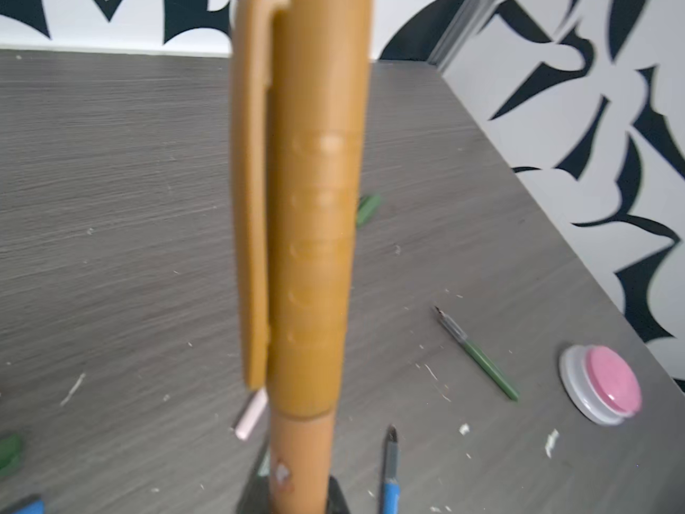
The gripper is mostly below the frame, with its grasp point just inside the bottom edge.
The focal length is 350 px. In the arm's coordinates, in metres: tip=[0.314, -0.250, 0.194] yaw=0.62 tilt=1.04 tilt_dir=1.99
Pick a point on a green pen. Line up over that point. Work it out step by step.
Green pen: pixel (445, 320)
Spot straight below the gripper: (288, 501)
Error right in the picture ≈ 0.243 m
Error up in the picture ≈ 0.175 m
Picture right, in the arm's axes = (cos(yaw), sin(yaw)) = (cos(0.62), sin(0.62)) = (0.814, 0.581)
Picture up, in the arm's axes = (-sin(yaw), cos(yaw)) = (-0.581, 0.814)
Move = error right × picture right + error up × picture up = 0.243 × (0.814, 0.581) + 0.175 × (-0.581, 0.814) = (0.096, 0.284) m
Target = tip + move = (0.314, -0.250) + (0.096, 0.284) = (0.410, 0.034) m
Distance to move = √(0.096² + 0.284²) = 0.300 m
Lined up already (within 0.02 m)? 0.300 ≥ 0.02, so no
